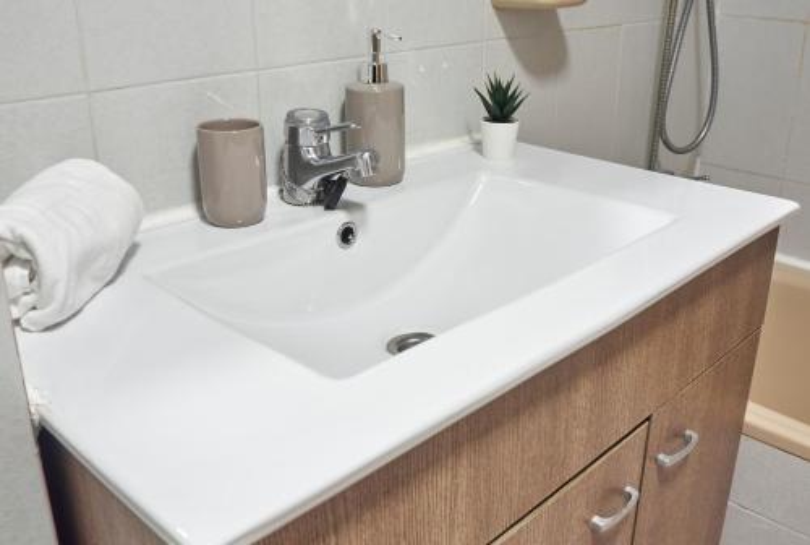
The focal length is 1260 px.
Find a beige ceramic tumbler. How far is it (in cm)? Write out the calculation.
Location: (232, 172)
Opposite edges: (229, 120), (237, 226)
Span in the image = sqrt((237 - 229)**2 + (226 - 120)**2) = 106 px
True span ~ 10.2 cm
Distance = focal length * true span / span in the image = 1260 * 10.2 / 106 = 121.2 cm
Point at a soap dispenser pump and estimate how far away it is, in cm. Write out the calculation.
Location: (378, 115)
Opposite edges: (373, 30), (383, 185)
Span in the image = sqrt((383 - 373)**2 + (185 - 30)**2) = 155 px
True span ~ 16.6 cm
Distance = focal length * true span / span in the image = 1260 * 16.6 / 155 = 134.9 cm
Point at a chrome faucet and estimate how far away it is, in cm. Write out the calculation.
Location: (318, 161)
Opposite edges: (297, 109), (336, 205)
Span in the image = sqrt((336 - 297)**2 + (205 - 109)**2) = 104 px
True span ~ 10.5 cm
Distance = focal length * true span / span in the image = 1260 * 10.5 / 104 = 127.2 cm
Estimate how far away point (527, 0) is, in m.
1.50
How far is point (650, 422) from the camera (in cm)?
126.1
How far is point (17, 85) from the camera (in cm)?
112.0
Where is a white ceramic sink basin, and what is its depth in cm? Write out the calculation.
Location: (405, 268)
Opposite edges: (157, 283), (668, 214)
Span in the image = sqrt((668 - 157)**2 + (283 - 214)**2) = 516 px
True span ~ 53.9 cm
Distance = focal length * true span / span in the image = 1260 * 53.9 / 516 = 131.6 cm
